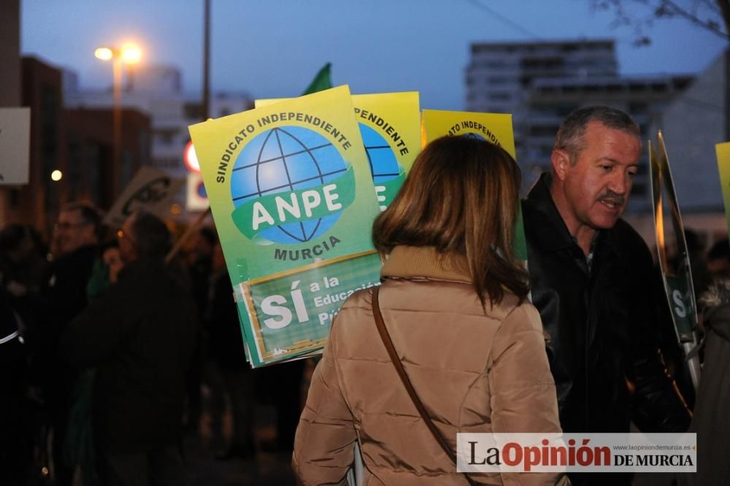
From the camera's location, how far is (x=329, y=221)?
3008 millimetres

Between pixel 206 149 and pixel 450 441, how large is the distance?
1.26 m

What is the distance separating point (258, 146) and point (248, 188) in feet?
0.47

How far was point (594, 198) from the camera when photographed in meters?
3.37

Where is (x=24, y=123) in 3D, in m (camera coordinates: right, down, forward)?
(-1.63, -0.57, 4.43)

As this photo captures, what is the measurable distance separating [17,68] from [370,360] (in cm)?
423

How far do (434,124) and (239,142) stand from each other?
664mm

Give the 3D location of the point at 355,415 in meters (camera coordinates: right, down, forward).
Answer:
(-0.03, 0.46, 2.47)

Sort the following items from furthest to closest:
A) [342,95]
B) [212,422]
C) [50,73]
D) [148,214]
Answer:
[50,73], [212,422], [148,214], [342,95]

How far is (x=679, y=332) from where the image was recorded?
138 inches

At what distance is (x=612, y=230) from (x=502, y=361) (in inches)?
58.6

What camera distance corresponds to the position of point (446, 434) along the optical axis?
2328 millimetres

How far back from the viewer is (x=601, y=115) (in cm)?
341

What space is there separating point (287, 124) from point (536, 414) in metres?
1.32

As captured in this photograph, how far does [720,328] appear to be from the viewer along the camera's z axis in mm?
3336

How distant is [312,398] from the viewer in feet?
8.27

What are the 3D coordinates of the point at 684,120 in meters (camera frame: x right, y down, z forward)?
(13.90, -5.35, 40.19)

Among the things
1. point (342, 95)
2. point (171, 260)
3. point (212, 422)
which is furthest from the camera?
point (212, 422)

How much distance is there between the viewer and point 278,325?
2971 mm

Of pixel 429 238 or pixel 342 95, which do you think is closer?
pixel 429 238

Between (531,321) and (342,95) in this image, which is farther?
(342,95)

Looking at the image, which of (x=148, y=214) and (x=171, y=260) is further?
(x=171, y=260)

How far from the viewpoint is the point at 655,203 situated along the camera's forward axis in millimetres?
3566
